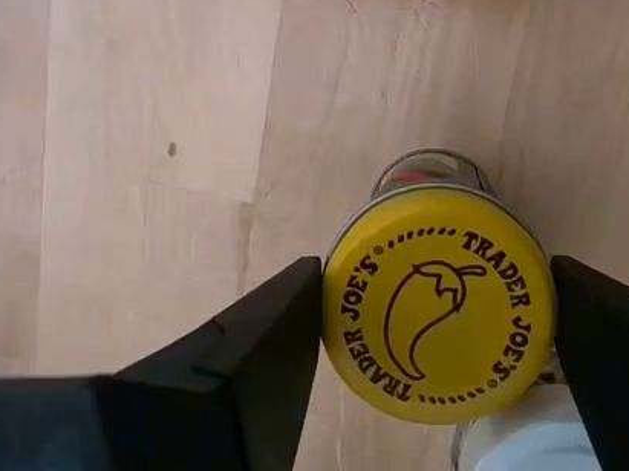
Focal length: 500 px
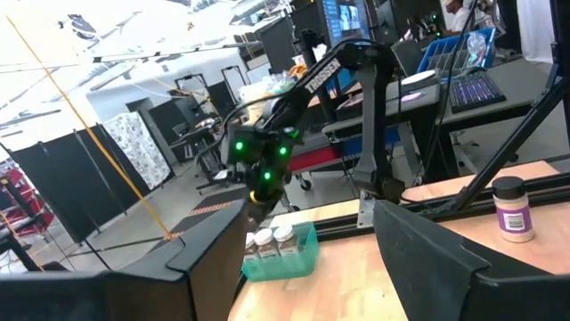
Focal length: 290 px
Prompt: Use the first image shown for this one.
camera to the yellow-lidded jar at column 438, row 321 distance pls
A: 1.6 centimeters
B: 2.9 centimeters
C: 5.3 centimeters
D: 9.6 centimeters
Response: D

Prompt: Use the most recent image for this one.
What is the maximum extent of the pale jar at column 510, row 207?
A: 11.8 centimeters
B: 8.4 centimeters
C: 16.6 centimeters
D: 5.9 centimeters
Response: A

